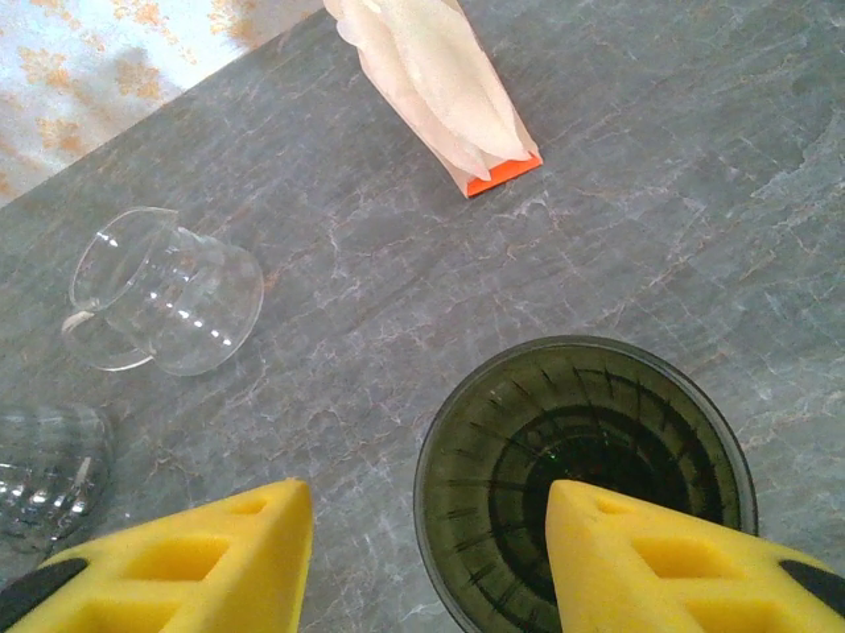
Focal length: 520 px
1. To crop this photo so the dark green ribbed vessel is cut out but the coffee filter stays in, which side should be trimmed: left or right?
right
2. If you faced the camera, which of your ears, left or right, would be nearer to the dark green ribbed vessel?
left
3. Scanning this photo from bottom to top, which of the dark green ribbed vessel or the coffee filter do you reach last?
the coffee filter
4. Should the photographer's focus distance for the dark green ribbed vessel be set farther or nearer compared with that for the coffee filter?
nearer
